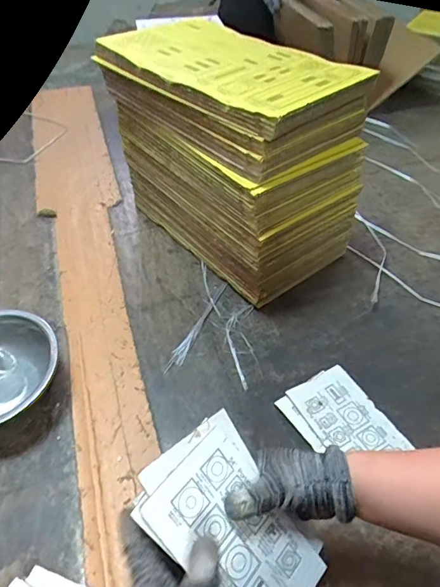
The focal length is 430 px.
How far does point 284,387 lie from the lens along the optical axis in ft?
2.019

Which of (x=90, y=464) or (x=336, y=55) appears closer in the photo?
(x=90, y=464)

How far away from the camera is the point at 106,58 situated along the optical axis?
694 millimetres

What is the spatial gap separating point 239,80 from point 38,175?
25.47 inches

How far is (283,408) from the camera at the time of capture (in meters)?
0.579

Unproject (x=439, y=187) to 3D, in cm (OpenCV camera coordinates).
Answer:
(50.1, -24.1, 98.0)

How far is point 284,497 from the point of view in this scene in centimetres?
35.8

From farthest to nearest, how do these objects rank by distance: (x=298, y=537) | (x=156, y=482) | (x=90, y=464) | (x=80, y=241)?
(x=80, y=241) > (x=90, y=464) > (x=298, y=537) > (x=156, y=482)

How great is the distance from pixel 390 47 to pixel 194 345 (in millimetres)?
1287

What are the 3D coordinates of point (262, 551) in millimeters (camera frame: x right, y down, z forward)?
(36, 218, 364)

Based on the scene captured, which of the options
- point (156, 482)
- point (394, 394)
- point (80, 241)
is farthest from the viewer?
point (80, 241)

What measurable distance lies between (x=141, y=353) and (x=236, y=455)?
1.022 ft

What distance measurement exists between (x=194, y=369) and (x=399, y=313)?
0.351m

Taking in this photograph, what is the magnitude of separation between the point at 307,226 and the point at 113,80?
16.35 inches

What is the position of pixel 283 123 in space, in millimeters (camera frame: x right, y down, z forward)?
(78, -207, 525)

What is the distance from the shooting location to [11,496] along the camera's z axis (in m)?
0.512

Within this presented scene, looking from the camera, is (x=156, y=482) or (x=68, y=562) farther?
(x=68, y=562)

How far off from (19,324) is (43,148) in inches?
27.00

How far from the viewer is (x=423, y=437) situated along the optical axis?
552 mm

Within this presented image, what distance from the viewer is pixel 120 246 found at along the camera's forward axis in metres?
0.836

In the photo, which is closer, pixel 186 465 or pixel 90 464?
pixel 186 465

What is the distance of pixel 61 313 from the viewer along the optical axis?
72.0cm

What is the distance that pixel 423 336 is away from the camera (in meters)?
0.672
